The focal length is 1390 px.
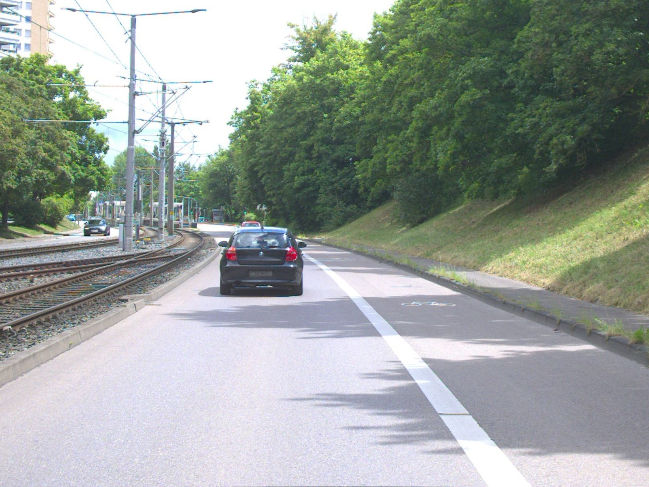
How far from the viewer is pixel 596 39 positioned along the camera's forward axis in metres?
41.5

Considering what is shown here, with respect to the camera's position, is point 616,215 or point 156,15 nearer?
point 616,215

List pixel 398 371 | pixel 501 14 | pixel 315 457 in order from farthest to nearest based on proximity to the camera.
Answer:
1. pixel 501 14
2. pixel 398 371
3. pixel 315 457

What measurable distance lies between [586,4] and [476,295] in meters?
17.7

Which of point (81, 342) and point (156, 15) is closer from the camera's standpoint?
point (81, 342)

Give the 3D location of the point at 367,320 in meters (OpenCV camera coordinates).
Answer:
(0.67, 1.20, 21.85)

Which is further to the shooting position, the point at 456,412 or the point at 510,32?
the point at 510,32

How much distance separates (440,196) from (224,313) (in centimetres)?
5077

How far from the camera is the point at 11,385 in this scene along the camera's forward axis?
1258cm

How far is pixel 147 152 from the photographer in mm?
62974

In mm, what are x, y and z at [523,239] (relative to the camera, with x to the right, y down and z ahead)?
(6212, -118, 43438)

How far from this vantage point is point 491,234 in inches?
1974

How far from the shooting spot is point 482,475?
847 cm

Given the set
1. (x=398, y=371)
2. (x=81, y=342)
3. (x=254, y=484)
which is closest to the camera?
(x=254, y=484)

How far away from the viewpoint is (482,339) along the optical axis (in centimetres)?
1807

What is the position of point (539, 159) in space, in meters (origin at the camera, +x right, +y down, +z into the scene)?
(7.92, -3.06, 51.22)

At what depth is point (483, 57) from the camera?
53.3m

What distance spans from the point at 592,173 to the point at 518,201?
22.8ft

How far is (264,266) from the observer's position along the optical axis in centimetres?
2752

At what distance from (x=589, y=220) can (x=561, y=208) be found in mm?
8430

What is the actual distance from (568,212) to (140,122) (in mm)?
25181

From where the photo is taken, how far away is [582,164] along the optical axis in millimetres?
53464

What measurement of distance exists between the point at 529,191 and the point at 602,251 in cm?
2218
